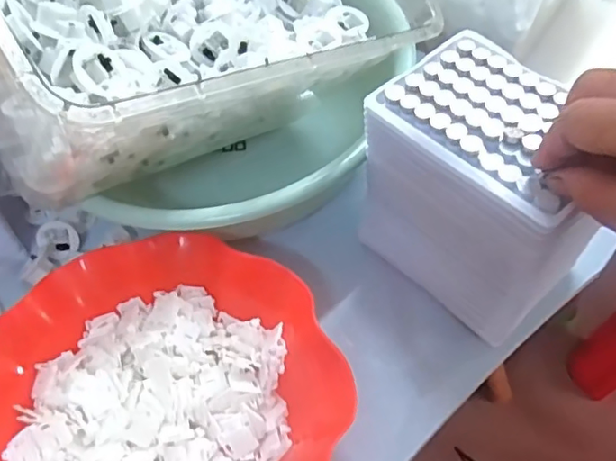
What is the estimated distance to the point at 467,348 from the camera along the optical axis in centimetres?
39.0

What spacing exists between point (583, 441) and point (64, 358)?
3.085 feet

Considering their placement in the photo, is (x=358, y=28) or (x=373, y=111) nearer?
(x=373, y=111)

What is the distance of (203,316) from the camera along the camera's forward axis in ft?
1.26

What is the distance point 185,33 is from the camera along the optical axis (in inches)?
15.63

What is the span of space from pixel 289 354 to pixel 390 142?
145mm

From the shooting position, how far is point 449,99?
1.084ft

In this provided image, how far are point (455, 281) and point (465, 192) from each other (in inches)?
3.45

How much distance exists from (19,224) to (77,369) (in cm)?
17.6

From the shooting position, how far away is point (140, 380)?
0.36 meters

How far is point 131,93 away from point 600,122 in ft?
0.84

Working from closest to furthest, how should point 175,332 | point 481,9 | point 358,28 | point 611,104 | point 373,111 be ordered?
point 611,104, point 373,111, point 175,332, point 358,28, point 481,9

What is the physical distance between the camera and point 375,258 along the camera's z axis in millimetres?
433

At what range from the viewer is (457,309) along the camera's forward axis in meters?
0.39

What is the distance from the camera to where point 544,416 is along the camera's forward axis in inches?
41.50

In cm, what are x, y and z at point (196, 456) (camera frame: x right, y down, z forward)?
(-6.9, 14.0, 35.1)

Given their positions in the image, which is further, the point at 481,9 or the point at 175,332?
the point at 481,9

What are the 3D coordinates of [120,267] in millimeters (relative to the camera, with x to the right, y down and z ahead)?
(-128, 25, 385)

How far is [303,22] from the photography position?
1.447ft

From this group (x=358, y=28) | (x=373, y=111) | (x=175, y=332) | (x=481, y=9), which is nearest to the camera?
(x=373, y=111)

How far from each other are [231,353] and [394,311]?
121 mm

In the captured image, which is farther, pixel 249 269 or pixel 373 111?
pixel 249 269

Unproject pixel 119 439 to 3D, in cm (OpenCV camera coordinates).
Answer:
(-11.6, 12.8, 34.8)
